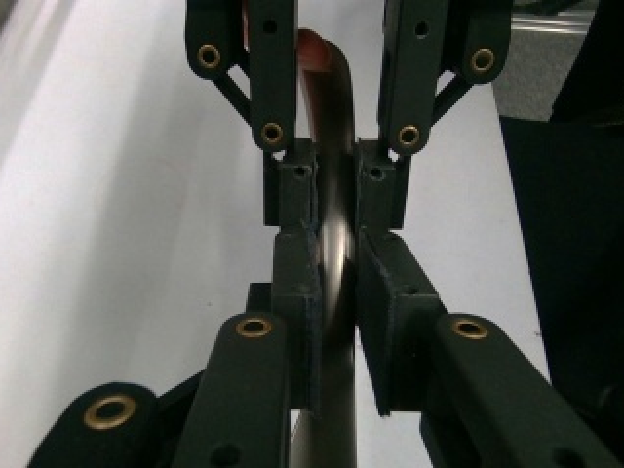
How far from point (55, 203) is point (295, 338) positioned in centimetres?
15.8

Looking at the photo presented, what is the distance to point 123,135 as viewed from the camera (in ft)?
0.659

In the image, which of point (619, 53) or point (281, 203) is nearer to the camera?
point (281, 203)

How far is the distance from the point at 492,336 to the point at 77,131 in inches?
8.09

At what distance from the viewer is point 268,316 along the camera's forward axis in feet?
0.238

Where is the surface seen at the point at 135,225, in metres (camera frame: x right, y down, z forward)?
(-0.077, -0.004, 0.182)

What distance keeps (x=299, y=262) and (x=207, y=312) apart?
0.094 meters

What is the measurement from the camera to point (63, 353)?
158mm

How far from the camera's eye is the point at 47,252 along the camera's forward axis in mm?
174

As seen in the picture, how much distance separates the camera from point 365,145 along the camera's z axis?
0.102 metres

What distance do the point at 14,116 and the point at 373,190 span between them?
0.198 meters

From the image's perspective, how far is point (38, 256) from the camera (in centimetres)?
17.3

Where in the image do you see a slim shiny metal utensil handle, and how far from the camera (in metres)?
[334, 199], 0.104 metres

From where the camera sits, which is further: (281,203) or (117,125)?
(117,125)

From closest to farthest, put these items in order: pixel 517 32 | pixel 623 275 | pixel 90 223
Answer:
pixel 90 223 < pixel 623 275 < pixel 517 32

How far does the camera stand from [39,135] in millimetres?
199

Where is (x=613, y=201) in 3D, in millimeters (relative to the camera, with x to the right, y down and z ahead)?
(206, -22, 295)

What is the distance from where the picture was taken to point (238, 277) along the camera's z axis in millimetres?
174
